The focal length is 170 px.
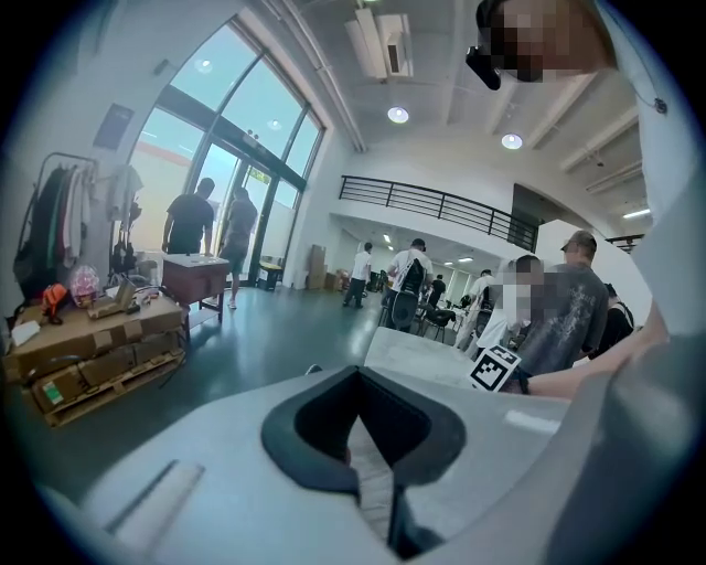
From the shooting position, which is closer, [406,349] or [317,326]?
[406,349]

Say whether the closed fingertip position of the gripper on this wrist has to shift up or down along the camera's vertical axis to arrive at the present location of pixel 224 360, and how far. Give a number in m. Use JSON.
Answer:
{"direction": "down", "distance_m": 0.631}

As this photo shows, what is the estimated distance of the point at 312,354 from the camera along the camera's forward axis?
1.793 meters

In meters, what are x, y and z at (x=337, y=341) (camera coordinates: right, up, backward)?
(-0.257, -0.805, -2.278)

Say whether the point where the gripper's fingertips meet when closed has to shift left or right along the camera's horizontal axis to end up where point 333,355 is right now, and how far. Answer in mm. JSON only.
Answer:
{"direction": "left", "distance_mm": 266}

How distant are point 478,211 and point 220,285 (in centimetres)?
570.1

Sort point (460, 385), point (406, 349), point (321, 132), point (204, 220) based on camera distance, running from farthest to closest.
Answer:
point (321, 132) > point (204, 220) > point (406, 349) > point (460, 385)

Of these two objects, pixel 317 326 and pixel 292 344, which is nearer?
pixel 292 344

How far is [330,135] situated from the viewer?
11.481 ft

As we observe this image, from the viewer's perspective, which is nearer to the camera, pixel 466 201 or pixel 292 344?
pixel 292 344

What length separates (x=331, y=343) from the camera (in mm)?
2168

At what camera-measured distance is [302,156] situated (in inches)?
134.12

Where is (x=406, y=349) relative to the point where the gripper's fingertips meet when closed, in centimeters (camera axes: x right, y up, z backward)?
(27.9, -30.9, -76.8)

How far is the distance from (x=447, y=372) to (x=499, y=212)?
5.127 metres

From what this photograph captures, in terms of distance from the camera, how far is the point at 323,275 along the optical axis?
5.282 meters

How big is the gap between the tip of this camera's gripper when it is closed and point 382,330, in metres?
1.007

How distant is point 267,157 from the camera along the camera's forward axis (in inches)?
97.09

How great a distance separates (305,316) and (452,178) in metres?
5.184

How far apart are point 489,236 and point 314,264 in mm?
4817

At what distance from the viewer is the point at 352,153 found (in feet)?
15.175

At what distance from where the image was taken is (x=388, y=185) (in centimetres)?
440.9

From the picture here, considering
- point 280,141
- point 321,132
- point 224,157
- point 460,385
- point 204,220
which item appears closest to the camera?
point 460,385

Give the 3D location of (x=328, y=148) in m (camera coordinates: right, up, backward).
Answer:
(-0.705, 3.560, -3.610)

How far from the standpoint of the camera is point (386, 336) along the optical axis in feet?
3.285

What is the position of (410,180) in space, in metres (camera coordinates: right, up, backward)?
(1.593, 2.993, -4.195)

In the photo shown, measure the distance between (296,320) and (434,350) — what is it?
213.1 cm

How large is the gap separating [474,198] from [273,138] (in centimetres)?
511.2
